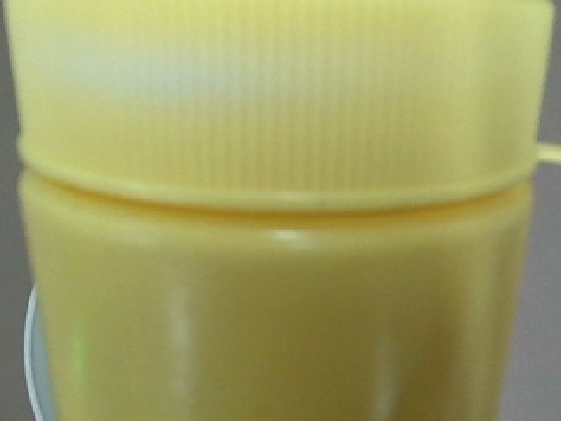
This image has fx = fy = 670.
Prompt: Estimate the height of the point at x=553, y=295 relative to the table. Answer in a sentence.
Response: Measured up from the table, the point at x=553, y=295 is at 0.0 cm.

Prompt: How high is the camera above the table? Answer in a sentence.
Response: The camera is 33.6 cm above the table.

